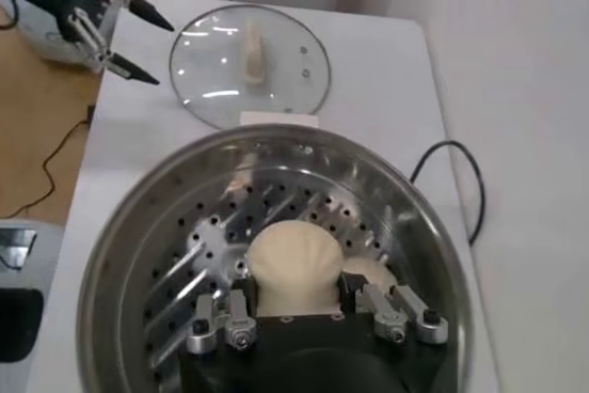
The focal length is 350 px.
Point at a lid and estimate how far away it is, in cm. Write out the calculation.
Location: (249, 59)
Edges: (170, 77), (325, 49)
Span in the image = √((325 − 170)² + (77 − 49)²) = 158 px
Actual span ≈ 28.0 cm
Depth = focal length × actual span / span in the image = 350 × 28.0 / 158 = 62.0 cm
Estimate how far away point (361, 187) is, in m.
0.359
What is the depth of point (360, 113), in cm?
61.1
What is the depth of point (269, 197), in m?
0.375
